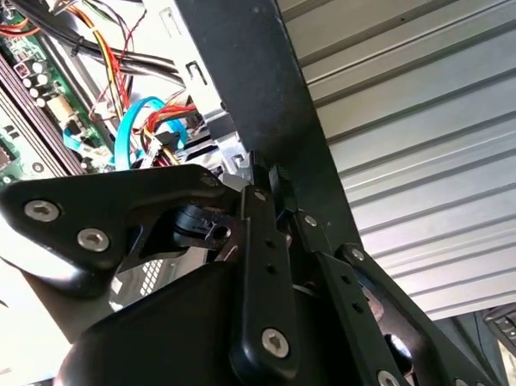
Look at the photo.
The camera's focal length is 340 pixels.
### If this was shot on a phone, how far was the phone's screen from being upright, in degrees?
About 61°.

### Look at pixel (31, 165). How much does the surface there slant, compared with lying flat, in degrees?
About 2°.

